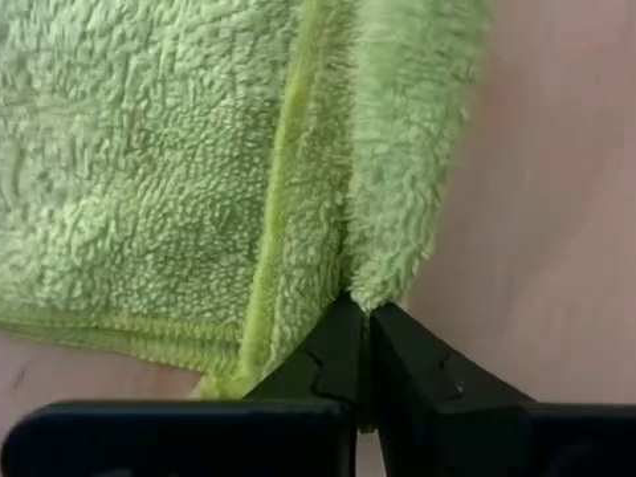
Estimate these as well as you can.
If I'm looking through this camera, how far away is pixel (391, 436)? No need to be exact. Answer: Its depth is about 80 mm.
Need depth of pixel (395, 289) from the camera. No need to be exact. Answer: Approximately 100 mm.
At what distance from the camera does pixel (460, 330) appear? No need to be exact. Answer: Estimated at 108 mm.
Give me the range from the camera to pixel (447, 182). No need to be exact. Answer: It's roughly 110 mm from the lens.
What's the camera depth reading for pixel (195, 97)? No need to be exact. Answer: Looks like 109 mm.
